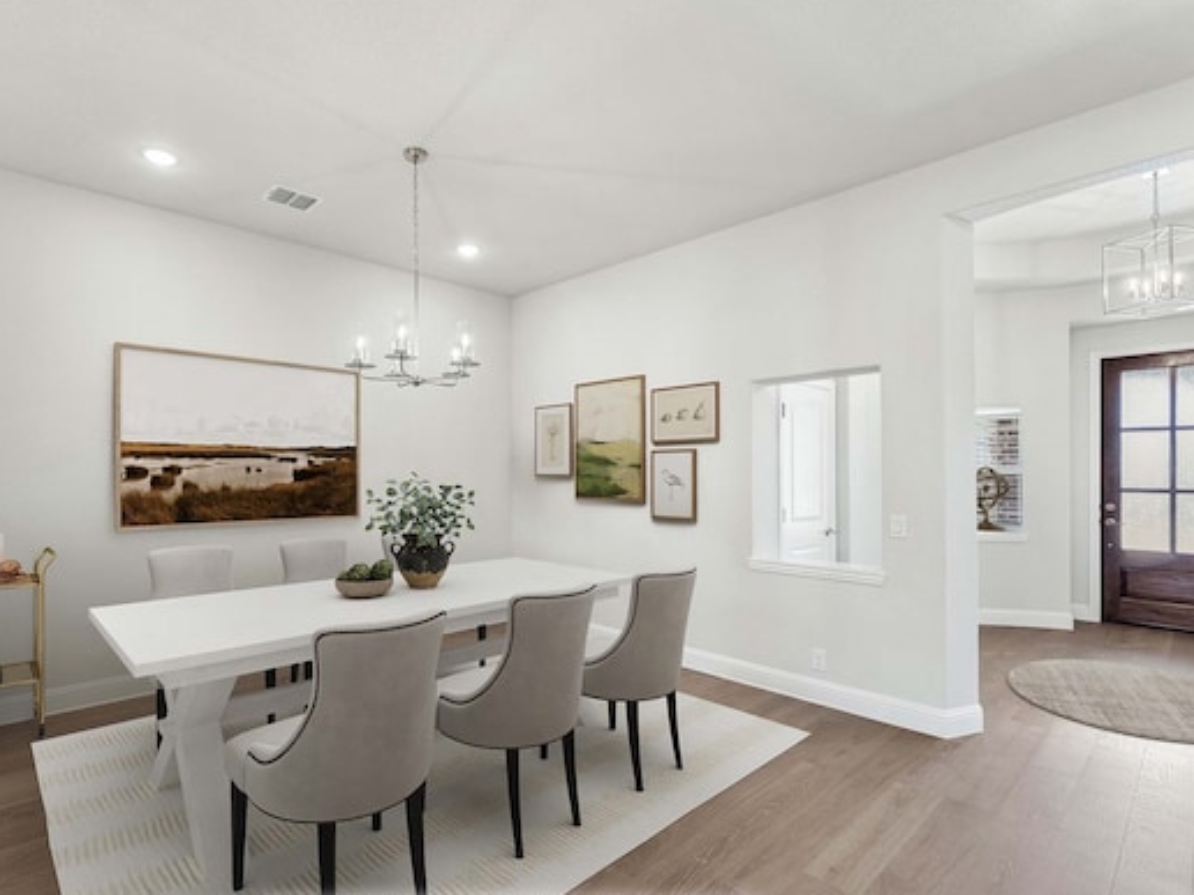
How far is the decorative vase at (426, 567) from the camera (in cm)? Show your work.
Opposite edges: (392, 551), (453, 551)
True size ≈ 28.3 cm
Size in pixels = 453 - 392 = 61 px
Focal length ≈ 630 px
Distance = focal length * true size / size in pixels = 630 * 28.3 / 61 = 292.3 cm
